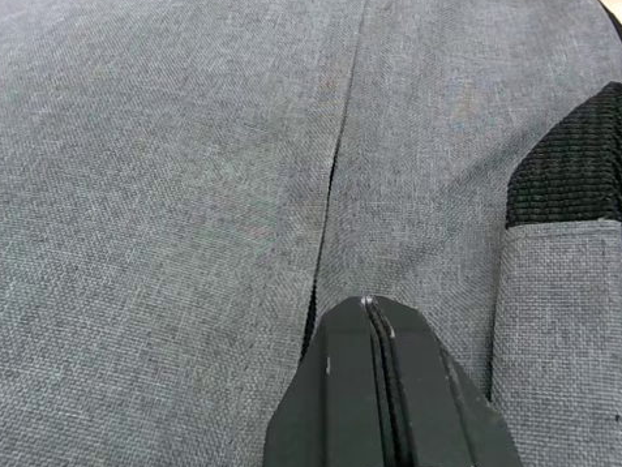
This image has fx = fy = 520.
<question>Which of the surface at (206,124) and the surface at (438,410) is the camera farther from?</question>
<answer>surface at (206,124)</answer>
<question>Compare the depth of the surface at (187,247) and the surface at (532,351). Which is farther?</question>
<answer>surface at (187,247)</answer>
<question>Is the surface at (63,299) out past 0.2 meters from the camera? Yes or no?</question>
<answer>no</answer>
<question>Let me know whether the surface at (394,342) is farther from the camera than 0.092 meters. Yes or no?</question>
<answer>no</answer>
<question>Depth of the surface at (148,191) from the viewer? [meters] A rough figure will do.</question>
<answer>0.12</answer>
